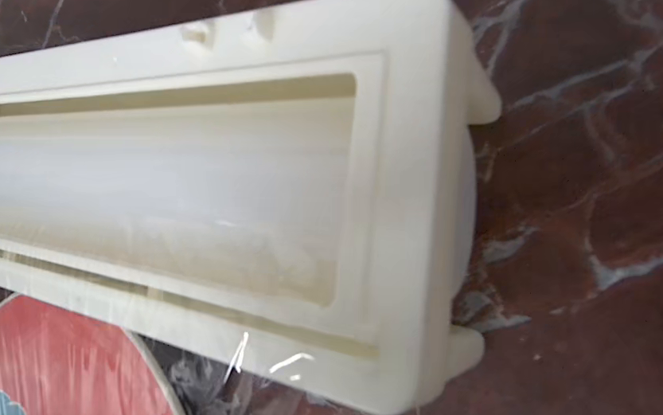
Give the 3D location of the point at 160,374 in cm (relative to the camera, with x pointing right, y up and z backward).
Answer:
(-7.1, -6.3, -21.5)

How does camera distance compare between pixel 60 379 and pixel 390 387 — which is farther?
pixel 60 379

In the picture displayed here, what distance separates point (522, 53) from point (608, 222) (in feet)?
0.19

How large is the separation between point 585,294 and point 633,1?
0.09 metres

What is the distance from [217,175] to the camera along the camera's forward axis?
160 millimetres

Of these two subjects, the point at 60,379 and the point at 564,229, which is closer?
the point at 564,229

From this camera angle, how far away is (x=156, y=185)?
0.17 meters

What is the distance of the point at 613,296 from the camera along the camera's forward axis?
17.5 cm

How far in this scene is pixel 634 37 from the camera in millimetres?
179

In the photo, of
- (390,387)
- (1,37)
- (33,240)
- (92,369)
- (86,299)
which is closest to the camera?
(390,387)

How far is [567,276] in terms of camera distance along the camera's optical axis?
0.18m

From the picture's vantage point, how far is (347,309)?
0.413 feet

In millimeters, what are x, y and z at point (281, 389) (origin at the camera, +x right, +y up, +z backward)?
(-22, -67, -219)

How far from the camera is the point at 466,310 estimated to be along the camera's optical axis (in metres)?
0.19

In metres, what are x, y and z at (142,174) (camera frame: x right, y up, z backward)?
(-0.066, 0.011, -0.177)

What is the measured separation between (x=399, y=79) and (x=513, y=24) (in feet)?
0.28

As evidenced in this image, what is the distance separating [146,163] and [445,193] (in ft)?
0.34

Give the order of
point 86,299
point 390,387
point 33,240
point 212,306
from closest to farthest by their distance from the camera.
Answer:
1. point 390,387
2. point 212,306
3. point 86,299
4. point 33,240

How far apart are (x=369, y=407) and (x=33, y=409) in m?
0.23

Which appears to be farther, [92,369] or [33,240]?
[92,369]

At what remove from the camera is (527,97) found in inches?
7.51

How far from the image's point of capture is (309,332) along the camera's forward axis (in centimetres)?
13.0

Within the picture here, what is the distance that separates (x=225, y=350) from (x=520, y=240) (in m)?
0.10
